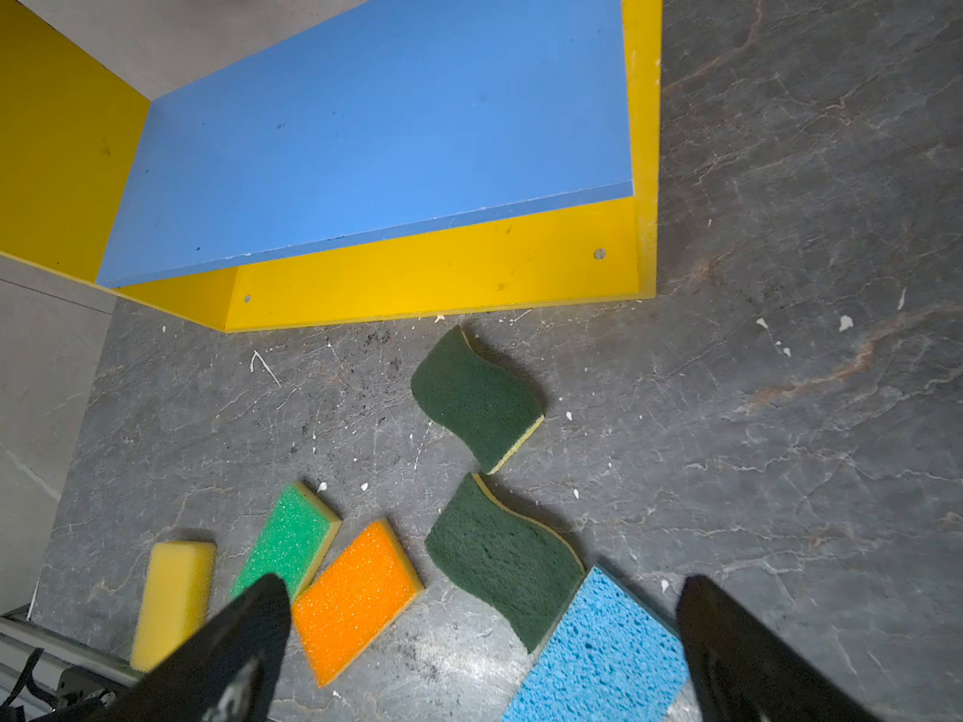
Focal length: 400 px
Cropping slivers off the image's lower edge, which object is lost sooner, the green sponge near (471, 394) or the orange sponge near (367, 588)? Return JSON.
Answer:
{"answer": "the orange sponge"}
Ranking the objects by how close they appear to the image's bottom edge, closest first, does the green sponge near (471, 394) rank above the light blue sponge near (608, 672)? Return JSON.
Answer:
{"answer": "no"}
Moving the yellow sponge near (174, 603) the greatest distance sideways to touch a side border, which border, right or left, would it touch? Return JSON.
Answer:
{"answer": "right"}
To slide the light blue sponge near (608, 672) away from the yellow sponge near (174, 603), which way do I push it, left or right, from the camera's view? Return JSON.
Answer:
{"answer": "right"}
